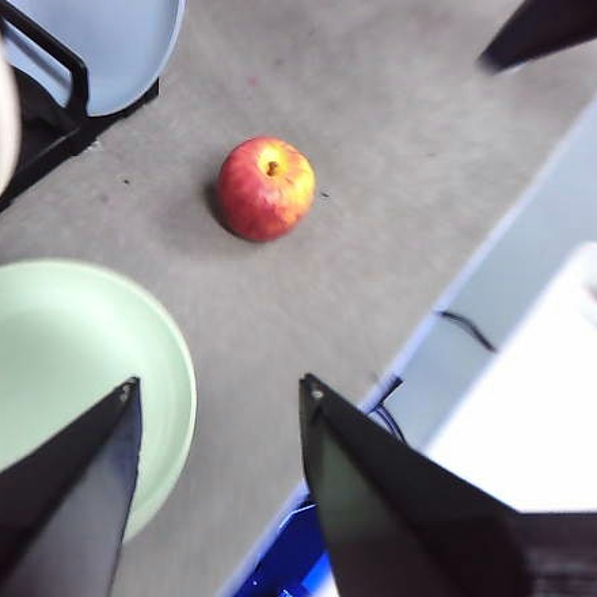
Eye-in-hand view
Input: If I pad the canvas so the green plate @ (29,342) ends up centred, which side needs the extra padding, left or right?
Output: left
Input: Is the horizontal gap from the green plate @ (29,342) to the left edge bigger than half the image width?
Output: no
